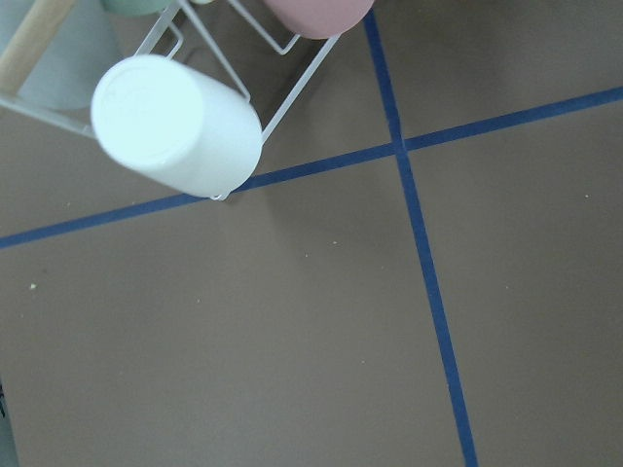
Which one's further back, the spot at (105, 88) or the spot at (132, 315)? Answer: The spot at (132, 315)
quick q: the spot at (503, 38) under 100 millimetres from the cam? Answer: No
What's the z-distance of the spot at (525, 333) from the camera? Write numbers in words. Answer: Three hundred forty-seven millimetres
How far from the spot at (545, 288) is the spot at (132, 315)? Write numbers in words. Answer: Three hundred thirty-eight millimetres
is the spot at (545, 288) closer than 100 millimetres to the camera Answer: No
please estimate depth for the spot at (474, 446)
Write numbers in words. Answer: Three hundred fifty-four millimetres
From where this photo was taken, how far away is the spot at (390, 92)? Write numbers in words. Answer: Three hundred fifty-nine millimetres
